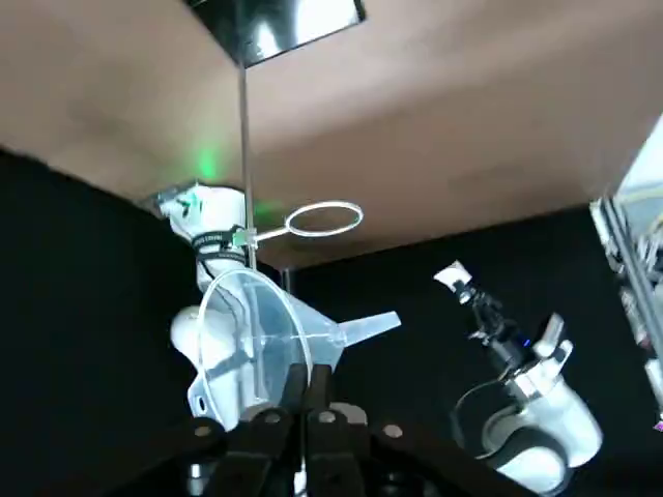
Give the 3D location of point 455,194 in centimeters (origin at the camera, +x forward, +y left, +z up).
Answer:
(113.0, -34.3, 16.9)

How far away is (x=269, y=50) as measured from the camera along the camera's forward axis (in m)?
0.587

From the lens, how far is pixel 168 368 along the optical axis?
955 mm

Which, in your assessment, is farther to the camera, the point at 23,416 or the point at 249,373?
the point at 23,416

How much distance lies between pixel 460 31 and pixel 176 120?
50.0 cm

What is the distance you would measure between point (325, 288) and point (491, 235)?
2.057 ft

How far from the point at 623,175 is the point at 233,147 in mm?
1070

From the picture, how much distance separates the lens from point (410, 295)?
56.23 inches

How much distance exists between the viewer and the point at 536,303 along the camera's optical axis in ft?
4.230

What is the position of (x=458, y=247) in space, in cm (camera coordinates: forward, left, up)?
(141.8, -44.1, 2.2)

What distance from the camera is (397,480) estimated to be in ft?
0.326

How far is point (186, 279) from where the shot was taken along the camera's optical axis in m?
1.081

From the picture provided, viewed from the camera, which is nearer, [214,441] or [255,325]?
[214,441]

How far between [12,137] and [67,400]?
487 millimetres

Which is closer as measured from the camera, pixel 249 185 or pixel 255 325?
pixel 255 325

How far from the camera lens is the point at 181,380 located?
0.985 metres

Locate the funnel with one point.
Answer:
(260,335)

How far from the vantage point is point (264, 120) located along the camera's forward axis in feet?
2.468
